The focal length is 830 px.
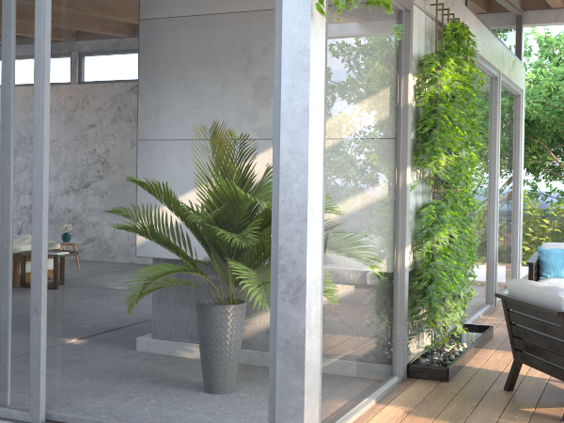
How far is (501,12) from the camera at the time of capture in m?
9.80

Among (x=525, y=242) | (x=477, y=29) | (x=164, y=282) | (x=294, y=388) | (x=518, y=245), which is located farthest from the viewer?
(x=525, y=242)

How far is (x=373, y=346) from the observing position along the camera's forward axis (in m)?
5.31

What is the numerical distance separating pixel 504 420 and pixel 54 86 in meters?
3.24

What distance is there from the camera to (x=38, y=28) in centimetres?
463

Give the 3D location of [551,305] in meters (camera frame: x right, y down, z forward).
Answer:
(1.61, 0.56, 5.06)

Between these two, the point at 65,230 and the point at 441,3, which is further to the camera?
the point at 441,3

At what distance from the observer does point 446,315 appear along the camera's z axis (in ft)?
20.2

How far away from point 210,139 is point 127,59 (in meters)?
0.68

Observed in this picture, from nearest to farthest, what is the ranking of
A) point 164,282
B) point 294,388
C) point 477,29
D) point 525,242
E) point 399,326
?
1. point 294,388
2. point 164,282
3. point 399,326
4. point 477,29
5. point 525,242

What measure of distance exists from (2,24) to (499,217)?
22.4 feet

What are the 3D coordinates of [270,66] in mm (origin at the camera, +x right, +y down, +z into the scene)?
(-60, -732, 4182)

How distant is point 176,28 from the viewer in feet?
14.4

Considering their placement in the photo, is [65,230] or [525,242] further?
[525,242]

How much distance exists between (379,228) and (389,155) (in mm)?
521

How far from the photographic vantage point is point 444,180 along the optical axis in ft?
20.7

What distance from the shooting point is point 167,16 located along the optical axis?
441cm

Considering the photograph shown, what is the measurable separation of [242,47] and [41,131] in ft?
4.20

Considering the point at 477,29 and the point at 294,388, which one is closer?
the point at 294,388

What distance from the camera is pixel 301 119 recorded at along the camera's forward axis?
4.03m

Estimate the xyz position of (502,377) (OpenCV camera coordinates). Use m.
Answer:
(1.57, 1.18, 6.03)

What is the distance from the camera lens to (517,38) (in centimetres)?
1110

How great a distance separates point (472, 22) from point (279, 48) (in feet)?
13.7
